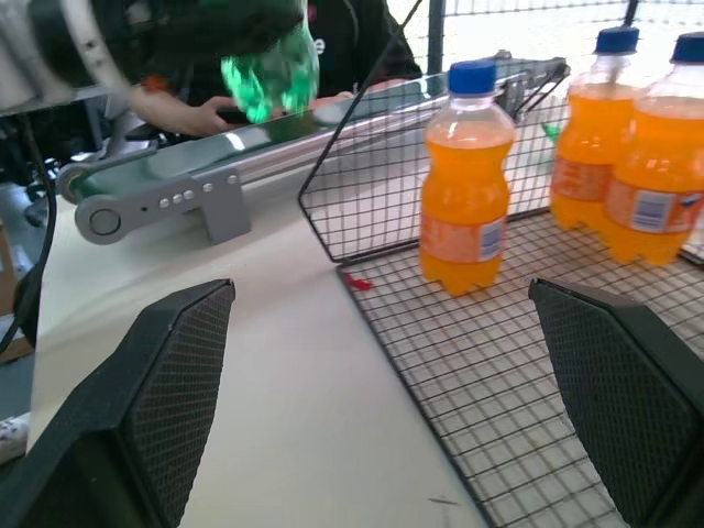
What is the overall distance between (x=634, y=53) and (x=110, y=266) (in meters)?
0.471

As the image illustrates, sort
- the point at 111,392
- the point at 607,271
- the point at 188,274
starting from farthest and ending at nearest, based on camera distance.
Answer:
the point at 188,274
the point at 607,271
the point at 111,392

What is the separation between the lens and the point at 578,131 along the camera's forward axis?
0.347m

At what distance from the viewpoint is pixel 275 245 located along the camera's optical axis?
1.352 feet

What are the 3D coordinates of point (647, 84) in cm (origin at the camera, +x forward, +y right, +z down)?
(31.9, 22.0, -13.1)

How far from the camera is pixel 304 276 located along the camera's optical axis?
0.365 meters

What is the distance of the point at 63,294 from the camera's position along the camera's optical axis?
37.6cm

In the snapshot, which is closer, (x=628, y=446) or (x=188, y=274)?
(x=628, y=446)

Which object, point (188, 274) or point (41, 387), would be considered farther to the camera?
point (188, 274)

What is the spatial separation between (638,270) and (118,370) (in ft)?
1.217

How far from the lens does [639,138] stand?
299 millimetres

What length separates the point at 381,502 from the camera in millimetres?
208

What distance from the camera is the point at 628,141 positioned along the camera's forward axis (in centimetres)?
31.4

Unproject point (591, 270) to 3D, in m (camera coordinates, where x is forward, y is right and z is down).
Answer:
(0.338, 0.189, 0.006)

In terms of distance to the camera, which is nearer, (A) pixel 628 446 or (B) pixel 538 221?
(A) pixel 628 446

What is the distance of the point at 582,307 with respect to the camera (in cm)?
8.0

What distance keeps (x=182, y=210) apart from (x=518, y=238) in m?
0.299

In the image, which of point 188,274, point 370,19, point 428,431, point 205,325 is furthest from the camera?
point 370,19

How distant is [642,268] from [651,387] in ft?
1.069

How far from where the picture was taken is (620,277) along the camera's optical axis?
32.7cm

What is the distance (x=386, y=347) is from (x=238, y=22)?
8.42 inches

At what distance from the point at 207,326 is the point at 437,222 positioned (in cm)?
23.5

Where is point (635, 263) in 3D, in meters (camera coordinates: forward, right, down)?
(0.337, 0.223, 0.001)
